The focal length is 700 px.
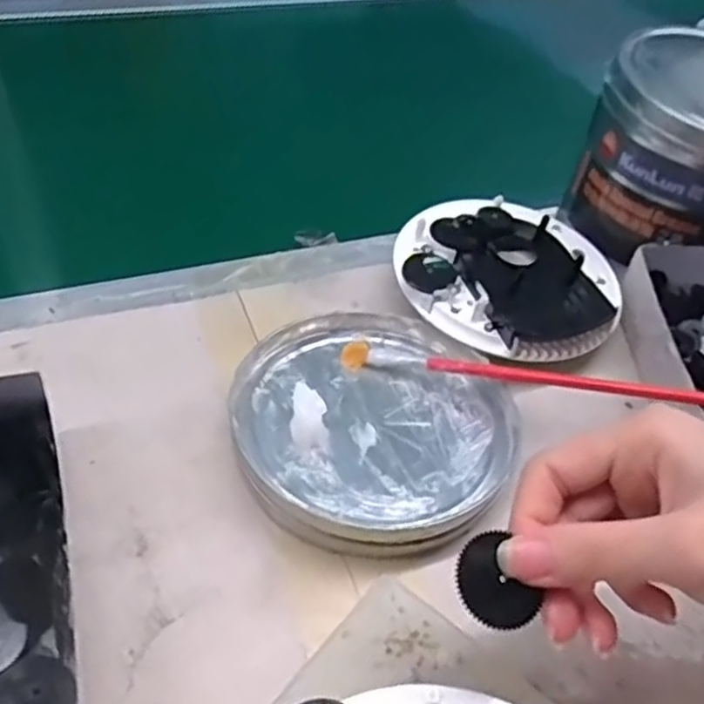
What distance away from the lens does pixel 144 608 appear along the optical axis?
0.873ft

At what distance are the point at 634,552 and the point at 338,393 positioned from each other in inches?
6.79

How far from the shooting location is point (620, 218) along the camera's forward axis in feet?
1.339

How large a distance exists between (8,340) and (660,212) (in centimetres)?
35.5

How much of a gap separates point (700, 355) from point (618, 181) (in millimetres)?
109

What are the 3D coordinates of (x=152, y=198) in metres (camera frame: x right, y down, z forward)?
(-0.228, -0.176, 0.797)

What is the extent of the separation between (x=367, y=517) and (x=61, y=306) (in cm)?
21.0

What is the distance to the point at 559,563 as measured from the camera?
7.65 inches

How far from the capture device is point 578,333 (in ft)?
1.174

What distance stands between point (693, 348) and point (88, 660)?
0.321 metres

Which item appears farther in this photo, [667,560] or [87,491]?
[87,491]

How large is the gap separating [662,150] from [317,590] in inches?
11.20

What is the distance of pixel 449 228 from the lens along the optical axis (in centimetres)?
38.2

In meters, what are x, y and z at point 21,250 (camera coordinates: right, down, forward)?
(-0.382, -0.117, 0.805)

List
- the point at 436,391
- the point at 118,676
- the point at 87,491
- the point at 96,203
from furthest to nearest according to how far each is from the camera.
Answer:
the point at 96,203 > the point at 436,391 > the point at 87,491 > the point at 118,676

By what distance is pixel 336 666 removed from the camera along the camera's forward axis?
0.231m

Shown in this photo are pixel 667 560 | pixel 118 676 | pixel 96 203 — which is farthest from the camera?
pixel 96 203

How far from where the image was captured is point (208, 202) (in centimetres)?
79.4

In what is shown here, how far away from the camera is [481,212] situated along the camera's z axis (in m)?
0.393

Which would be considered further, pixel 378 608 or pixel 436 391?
pixel 436 391

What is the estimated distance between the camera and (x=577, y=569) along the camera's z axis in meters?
0.192

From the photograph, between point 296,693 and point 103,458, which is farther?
point 103,458

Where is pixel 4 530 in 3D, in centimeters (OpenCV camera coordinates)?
(-13.1, 6.7, 26.3)
